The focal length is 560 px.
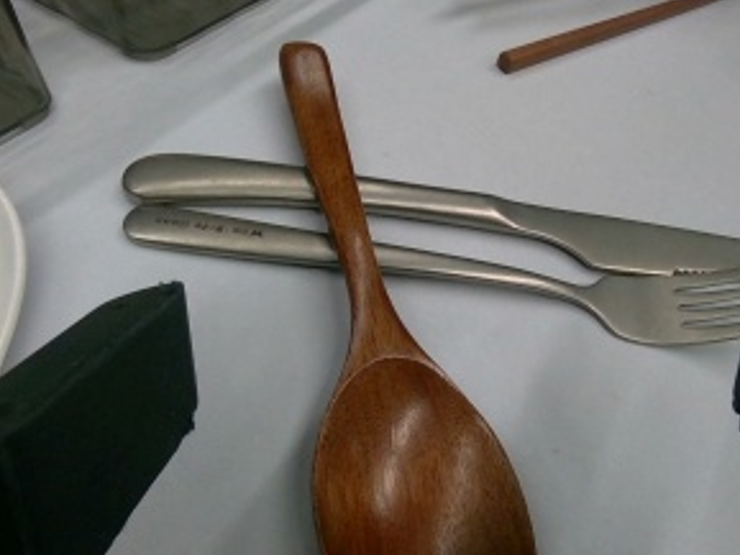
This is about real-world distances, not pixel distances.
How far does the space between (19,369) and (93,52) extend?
17.3 cm

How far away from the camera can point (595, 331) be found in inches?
5.88

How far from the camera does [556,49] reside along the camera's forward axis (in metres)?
0.226

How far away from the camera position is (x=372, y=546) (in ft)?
0.340

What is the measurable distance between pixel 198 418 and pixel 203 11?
15.3 centimetres

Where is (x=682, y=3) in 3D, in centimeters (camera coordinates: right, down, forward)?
(15.7, -13.8, 26.2)

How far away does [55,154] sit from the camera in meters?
0.173

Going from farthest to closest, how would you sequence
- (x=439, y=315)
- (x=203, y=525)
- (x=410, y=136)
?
(x=410, y=136), (x=439, y=315), (x=203, y=525)

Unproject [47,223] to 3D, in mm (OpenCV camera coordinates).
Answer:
(-87, -15, 157)

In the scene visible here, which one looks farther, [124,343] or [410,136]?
[410,136]

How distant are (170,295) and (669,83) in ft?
0.757

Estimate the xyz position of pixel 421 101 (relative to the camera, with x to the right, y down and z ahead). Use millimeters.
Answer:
(19, -65, 203)

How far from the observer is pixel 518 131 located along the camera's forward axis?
198 mm

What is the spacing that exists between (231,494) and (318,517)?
0.023 metres

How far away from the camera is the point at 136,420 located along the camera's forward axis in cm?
7.2

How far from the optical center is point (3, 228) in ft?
0.455

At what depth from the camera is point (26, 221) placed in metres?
0.158

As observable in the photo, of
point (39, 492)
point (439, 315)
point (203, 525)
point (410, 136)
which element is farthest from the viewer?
point (410, 136)

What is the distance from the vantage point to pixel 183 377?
0.081 metres

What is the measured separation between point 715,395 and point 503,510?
2.90 inches

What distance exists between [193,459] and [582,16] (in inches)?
9.78

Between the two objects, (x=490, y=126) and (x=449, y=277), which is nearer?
(x=449, y=277)

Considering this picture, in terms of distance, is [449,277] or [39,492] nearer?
[39,492]
